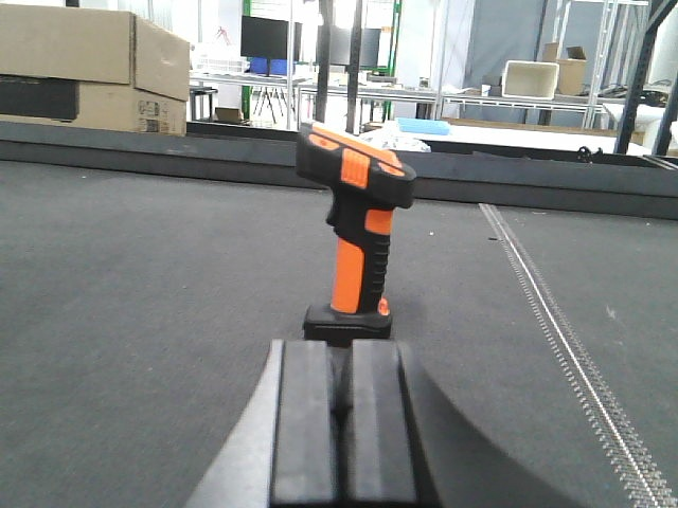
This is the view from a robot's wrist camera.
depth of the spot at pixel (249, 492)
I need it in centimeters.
7.6
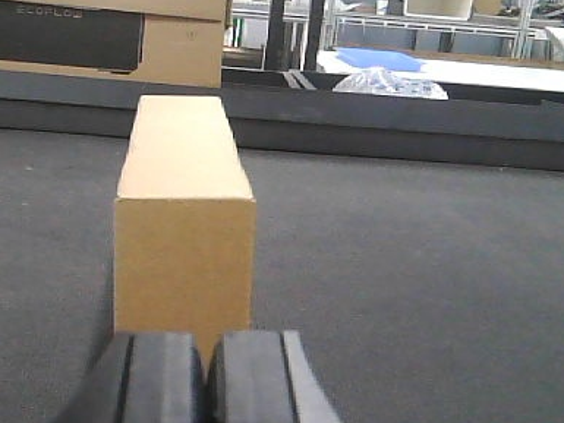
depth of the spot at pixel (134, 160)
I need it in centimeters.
32.8
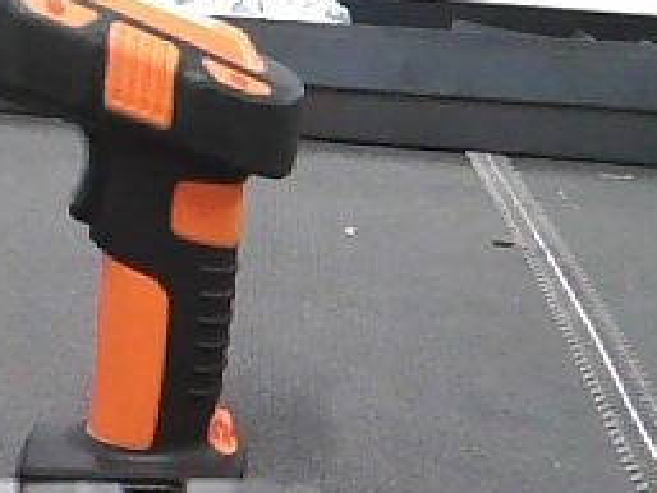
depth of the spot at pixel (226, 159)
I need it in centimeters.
37.8
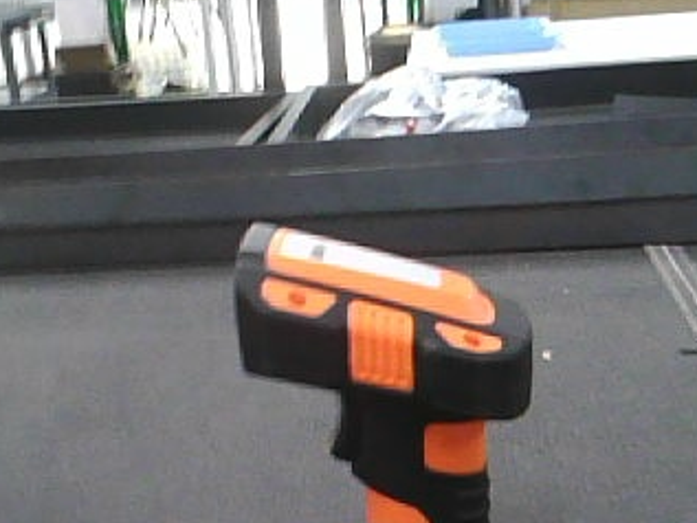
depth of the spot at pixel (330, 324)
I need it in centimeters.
34.1
